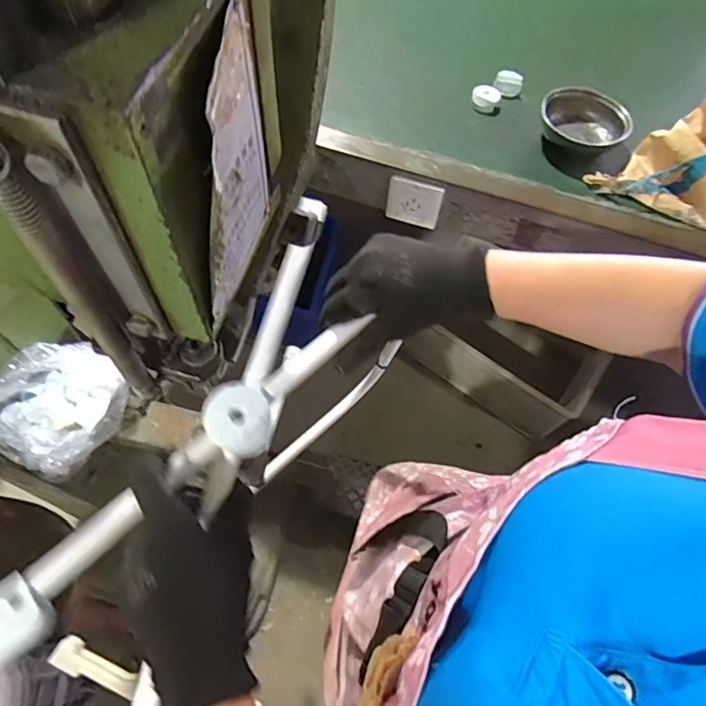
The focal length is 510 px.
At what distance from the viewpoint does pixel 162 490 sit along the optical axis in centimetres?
32.6

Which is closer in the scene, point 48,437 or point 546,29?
point 48,437

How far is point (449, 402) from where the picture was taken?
1.608 metres

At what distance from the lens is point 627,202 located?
2.644 ft

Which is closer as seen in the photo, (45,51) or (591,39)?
(45,51)

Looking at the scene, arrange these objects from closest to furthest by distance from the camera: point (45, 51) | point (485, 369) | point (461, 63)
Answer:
point (45, 51)
point (485, 369)
point (461, 63)

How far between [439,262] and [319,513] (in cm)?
104.1

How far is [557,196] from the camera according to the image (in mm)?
807

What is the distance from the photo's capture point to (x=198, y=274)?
18.5cm

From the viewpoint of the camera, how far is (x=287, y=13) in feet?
0.787

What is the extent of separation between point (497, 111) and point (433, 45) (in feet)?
2.778

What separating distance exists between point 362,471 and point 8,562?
80.1 cm

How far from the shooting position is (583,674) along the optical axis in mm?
182

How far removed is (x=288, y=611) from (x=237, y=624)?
3.628 ft

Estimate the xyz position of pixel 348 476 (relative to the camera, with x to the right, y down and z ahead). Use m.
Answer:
(-0.013, 0.314, 1.331)

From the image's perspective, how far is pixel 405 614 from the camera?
1.184 ft

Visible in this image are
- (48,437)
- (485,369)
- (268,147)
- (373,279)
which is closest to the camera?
(268,147)

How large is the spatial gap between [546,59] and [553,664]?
5.798 feet

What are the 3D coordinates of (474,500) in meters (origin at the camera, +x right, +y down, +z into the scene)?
(0.107, 0.130, 0.462)

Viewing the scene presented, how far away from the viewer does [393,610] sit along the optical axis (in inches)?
14.78

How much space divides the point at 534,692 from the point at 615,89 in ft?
6.179

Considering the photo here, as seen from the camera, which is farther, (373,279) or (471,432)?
(471,432)

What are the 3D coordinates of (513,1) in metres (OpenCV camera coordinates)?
(0.456, -1.000, 1.416)
